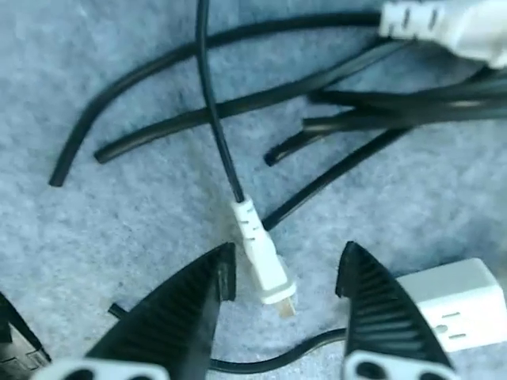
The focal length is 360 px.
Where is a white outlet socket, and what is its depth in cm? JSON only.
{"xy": [451, 305], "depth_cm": 14.3}
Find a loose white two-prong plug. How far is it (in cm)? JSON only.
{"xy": [261, 254], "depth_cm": 14.2}
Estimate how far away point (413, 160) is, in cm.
13.9
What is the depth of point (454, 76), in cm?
12.8
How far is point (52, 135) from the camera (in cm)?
13.7
